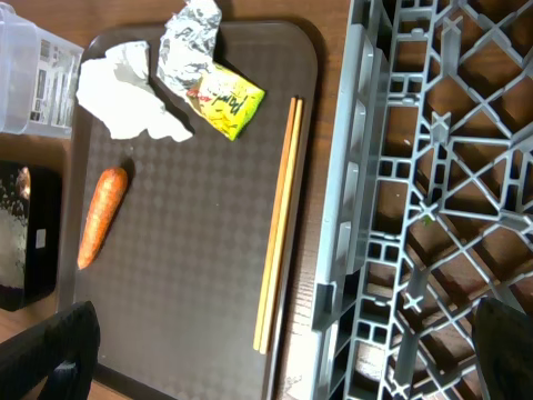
Input: How far ahead of the fingertips is the brown tray near x=171, y=282, measured along the gripper's pointing direction in m? Answer in a sentence.
Output: It's 0.241 meters.
Input: How far ahead of the fingertips is the grey rack near x=378, y=89, measured along the gripper's pointing direction in m? Answer in a sentence.
Output: It's 0.203 meters.
Input: How far ahead of the fingertips is the carrot near x=111, y=185, measured along the gripper's pointing direction in m? Answer in a sentence.
Output: It's 0.286 meters.
